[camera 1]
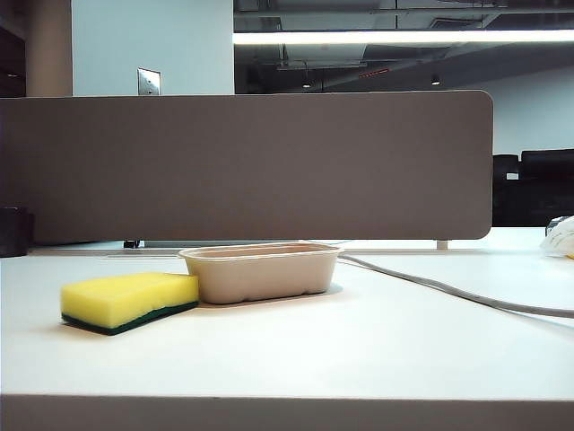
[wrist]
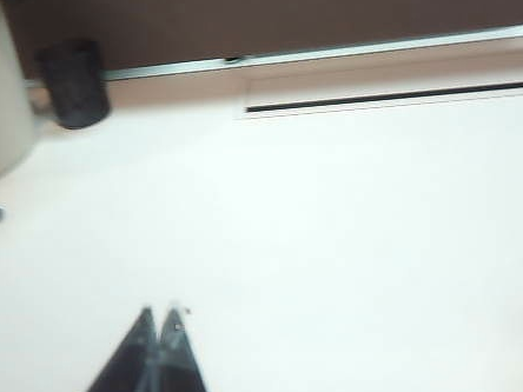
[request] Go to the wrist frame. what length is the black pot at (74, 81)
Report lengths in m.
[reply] 0.117 meters
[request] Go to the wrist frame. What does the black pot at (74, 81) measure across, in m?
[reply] 0.074 meters
